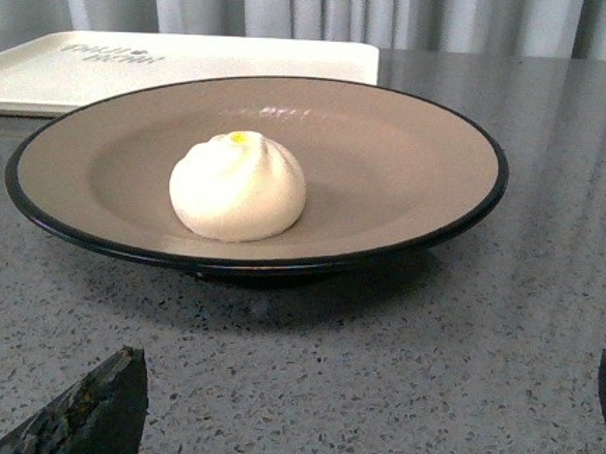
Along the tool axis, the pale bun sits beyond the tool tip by 12.4 centimeters.
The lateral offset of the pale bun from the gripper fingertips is 3.8 centimeters to the left.
